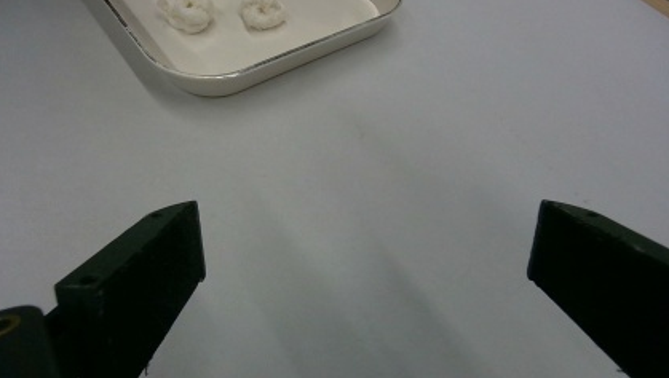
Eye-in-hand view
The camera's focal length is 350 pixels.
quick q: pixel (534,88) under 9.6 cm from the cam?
no
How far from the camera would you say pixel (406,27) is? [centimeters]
21.8 cm or so.
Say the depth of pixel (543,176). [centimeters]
Roughly 17.6 cm.
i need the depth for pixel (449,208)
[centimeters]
Somewhere near 15.6 cm.
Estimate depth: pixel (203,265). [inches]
About 3.6 in from the camera.
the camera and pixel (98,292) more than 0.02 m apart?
yes
